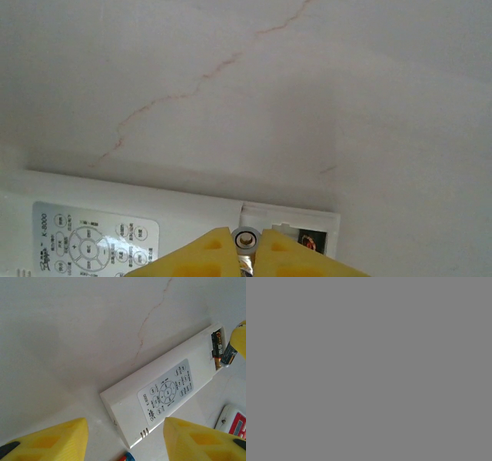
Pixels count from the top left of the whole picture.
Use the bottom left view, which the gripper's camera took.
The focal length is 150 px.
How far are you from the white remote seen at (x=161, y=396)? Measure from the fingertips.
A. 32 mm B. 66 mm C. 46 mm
C
